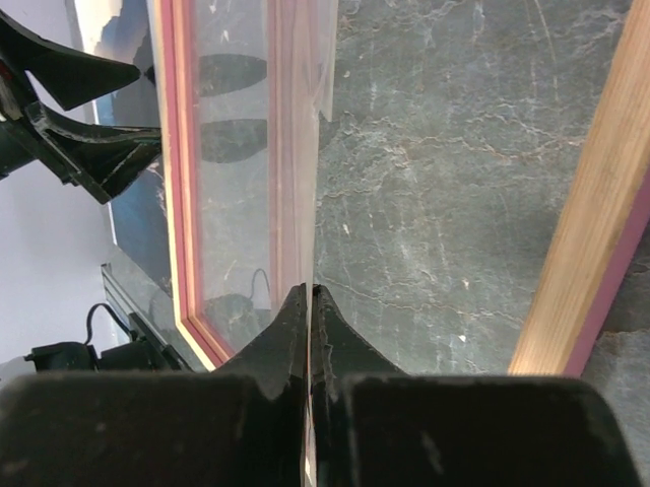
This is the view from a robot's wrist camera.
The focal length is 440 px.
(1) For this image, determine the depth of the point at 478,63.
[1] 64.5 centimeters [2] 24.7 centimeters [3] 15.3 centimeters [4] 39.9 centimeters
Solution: 3
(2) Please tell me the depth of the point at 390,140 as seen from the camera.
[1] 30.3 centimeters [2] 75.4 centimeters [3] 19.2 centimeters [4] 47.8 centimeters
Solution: 3
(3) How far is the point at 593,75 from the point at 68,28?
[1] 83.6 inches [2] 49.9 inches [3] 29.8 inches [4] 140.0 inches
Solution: 3
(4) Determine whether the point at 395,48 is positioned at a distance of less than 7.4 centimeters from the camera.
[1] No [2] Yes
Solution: 1
